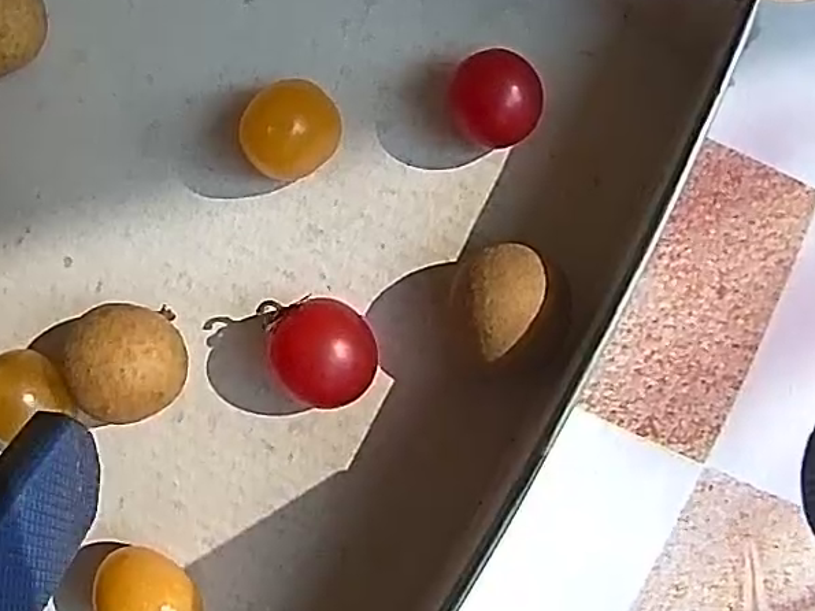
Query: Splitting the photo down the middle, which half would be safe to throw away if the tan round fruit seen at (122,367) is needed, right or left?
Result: right
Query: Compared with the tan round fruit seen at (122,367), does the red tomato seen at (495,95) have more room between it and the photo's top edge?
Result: no
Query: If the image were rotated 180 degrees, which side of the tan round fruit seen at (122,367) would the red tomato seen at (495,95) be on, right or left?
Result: left
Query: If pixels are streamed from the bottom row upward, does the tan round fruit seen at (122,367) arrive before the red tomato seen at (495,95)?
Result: yes
